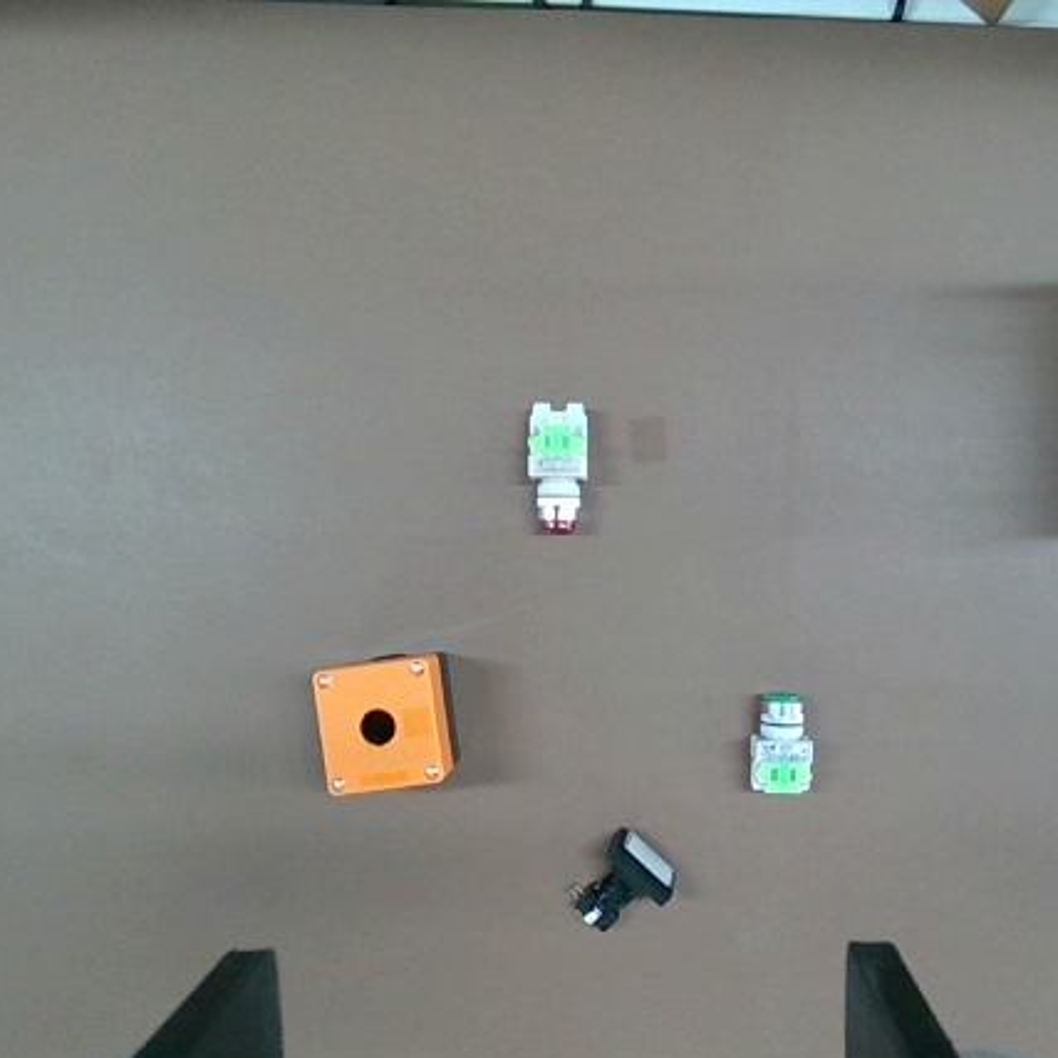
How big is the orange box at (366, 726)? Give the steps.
True size ~ 7.9 cm
Edge pixels: (321, 732), (451, 715)
Size in pixels = sqrt((451 - 321)**2 + (732 - 715)**2) = 131 px
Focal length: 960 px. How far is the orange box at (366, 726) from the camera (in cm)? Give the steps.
Distance = focal length * true size / size in pixels = 960 * 7.9 / 131 = 57.9 cm
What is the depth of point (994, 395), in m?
0.644
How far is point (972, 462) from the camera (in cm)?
64.4
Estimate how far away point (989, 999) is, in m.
0.652
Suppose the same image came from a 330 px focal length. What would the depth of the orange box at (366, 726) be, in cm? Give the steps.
Distance = focal length * true size / size in pixels = 330 * 7.9 / 131 = 19.9 cm
